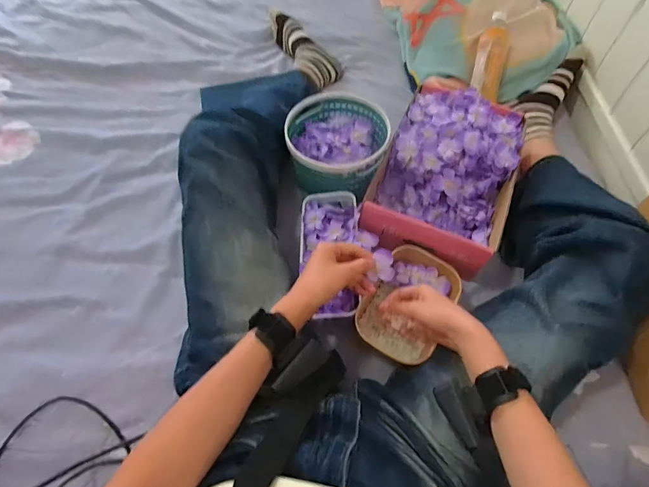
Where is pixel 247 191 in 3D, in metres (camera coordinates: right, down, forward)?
(-0.106, -0.073, 0.537)

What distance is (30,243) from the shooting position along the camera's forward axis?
0.637 meters

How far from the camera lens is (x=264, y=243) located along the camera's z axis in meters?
0.521

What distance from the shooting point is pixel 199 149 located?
1.792ft

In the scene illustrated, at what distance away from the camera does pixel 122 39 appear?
2.980ft

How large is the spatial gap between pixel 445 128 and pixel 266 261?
38.1cm

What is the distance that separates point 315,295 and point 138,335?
0.311m

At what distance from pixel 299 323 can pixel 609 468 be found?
462 mm

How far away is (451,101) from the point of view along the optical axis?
2.185 ft

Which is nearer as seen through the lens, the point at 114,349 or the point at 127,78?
the point at 114,349

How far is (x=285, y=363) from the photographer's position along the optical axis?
420 mm

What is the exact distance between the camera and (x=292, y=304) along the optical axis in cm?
42.5

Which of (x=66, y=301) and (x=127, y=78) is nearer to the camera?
(x=66, y=301)

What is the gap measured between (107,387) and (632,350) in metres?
0.726

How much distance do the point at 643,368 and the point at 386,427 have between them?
1.230ft

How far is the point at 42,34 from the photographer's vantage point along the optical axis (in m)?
0.967

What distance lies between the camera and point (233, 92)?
27.66 inches

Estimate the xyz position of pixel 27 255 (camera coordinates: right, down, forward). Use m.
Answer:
(-0.466, 0.020, 0.628)

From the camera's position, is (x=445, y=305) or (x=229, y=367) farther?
(x=445, y=305)

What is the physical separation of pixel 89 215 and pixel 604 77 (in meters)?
0.994

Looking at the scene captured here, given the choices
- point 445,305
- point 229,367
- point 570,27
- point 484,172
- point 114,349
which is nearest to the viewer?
point 229,367

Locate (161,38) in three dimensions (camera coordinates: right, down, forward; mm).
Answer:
(-382, -485, 921)

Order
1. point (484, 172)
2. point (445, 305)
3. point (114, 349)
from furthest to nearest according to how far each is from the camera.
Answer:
point (484, 172)
point (114, 349)
point (445, 305)
